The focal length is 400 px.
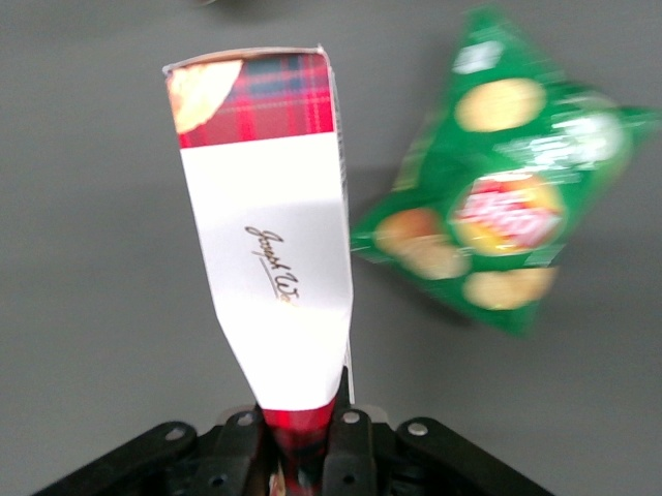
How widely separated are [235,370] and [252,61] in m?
0.371

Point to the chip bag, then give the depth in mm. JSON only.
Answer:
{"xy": [497, 207], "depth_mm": 275}

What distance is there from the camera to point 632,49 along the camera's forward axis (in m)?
0.302

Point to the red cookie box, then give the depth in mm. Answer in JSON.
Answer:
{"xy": [264, 227], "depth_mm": 107}

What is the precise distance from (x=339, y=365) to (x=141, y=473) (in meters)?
0.058

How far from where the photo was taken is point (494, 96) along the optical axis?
259mm

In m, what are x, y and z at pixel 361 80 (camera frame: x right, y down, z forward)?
(0.023, -0.143, 0.330)

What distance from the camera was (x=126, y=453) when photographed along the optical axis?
101 mm

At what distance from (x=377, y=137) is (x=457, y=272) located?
13.3 cm

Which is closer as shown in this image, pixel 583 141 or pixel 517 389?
pixel 583 141

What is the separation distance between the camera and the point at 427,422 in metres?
0.109

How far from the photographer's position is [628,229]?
1.121 ft

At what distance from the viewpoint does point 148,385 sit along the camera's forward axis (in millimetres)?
429

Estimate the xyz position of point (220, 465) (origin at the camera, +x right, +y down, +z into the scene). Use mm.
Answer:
(-25, 48, 90)

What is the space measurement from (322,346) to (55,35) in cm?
38.8

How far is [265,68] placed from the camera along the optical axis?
0.094 meters

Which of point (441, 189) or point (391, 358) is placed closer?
point (441, 189)

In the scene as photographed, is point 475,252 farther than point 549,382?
No

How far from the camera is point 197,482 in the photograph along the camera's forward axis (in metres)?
0.085
